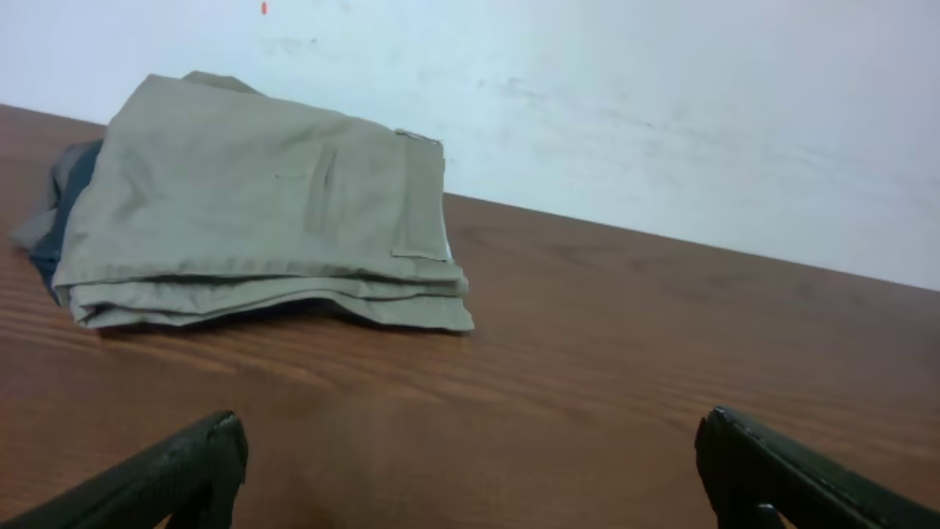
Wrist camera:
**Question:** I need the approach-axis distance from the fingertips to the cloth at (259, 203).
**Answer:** 252 mm

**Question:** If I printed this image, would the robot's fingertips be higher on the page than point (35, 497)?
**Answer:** yes

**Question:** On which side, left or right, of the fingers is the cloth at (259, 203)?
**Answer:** left

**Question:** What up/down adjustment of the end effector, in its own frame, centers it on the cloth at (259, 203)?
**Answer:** 37 mm down

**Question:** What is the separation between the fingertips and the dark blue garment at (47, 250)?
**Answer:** 362 mm

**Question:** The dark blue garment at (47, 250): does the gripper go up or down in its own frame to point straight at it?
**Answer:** down

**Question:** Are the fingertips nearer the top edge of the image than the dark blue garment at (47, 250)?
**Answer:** no

